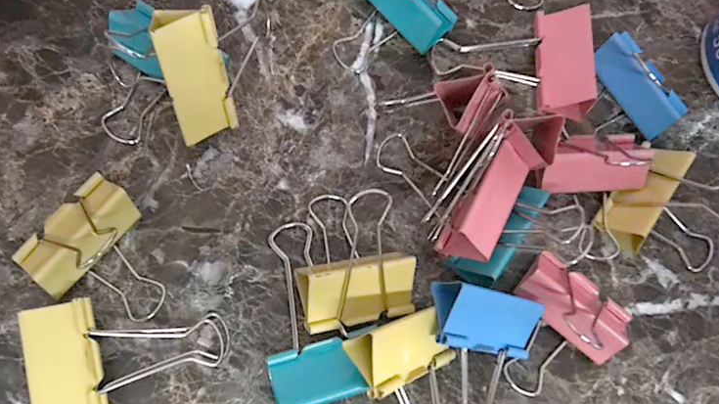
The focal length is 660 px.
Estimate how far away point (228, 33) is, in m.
0.32
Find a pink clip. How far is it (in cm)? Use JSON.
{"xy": [563, 57], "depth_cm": 32.7}
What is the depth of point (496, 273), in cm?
29.0
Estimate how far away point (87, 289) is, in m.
0.29
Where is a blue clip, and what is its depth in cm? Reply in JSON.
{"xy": [628, 77], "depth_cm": 33.0}
